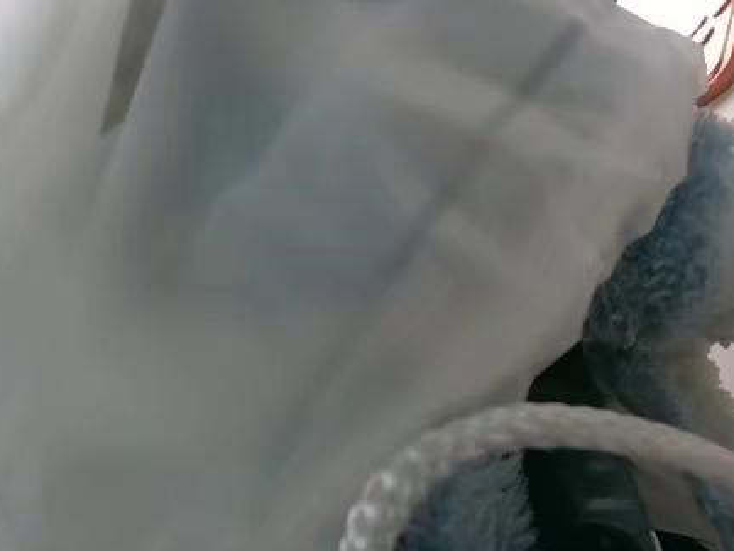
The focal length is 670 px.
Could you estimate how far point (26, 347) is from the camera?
0.08 meters

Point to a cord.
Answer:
(570, 435)

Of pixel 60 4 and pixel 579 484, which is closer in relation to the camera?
pixel 579 484

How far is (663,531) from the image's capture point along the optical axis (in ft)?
0.21

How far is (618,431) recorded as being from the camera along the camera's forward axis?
0.07 meters

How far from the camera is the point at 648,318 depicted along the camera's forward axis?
0.08 meters

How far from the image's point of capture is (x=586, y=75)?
0.249ft

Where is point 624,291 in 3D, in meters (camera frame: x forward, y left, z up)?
(0.084, -0.033, -0.002)

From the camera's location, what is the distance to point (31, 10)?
8.9cm

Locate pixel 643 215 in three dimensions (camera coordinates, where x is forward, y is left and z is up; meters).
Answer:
(0.075, -0.031, 0.007)

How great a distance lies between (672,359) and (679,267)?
0.01m

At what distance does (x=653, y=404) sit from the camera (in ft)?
0.28

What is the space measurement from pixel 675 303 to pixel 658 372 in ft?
0.03

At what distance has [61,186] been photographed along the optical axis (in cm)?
8.2

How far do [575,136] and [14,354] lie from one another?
0.07 metres
